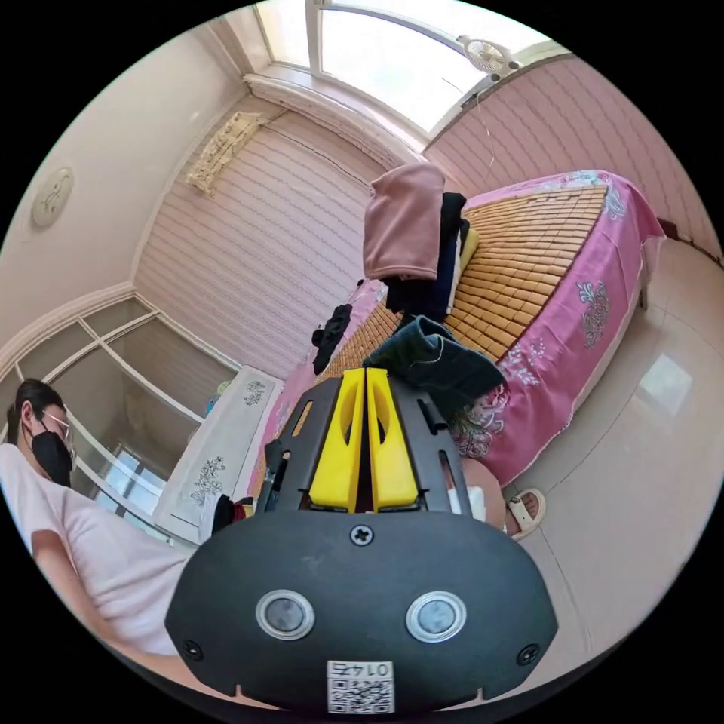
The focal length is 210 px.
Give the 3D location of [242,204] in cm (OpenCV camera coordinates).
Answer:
(-116.1, -157.2, 145.0)

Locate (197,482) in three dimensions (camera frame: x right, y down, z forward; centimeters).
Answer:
(-115.8, 78.0, 107.8)

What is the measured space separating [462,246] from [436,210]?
0.533 ft

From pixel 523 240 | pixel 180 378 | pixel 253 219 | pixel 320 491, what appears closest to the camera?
pixel 320 491

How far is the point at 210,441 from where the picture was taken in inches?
53.98

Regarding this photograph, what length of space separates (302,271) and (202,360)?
1.560 metres

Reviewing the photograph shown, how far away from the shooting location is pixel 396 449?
7.3cm

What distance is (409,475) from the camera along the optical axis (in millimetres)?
65

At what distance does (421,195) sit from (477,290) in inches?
10.71

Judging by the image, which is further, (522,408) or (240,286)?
(240,286)

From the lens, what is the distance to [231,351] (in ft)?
7.063

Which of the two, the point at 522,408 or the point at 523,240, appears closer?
the point at 522,408

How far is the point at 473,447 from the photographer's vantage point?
13.05 inches

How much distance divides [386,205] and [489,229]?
361 mm

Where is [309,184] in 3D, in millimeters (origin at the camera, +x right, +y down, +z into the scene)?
(-515, -1745, 1500)

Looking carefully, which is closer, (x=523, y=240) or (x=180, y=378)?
(x=523, y=240)

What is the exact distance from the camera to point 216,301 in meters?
1.844

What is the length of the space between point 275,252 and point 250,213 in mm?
478

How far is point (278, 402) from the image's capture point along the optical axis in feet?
6.728

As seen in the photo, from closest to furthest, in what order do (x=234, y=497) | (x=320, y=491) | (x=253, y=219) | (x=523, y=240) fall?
1. (x=320, y=491)
2. (x=523, y=240)
3. (x=234, y=497)
4. (x=253, y=219)

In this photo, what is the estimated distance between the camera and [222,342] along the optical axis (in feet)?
6.799

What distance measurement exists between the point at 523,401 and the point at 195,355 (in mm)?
2844

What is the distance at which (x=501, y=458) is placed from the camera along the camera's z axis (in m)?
0.334
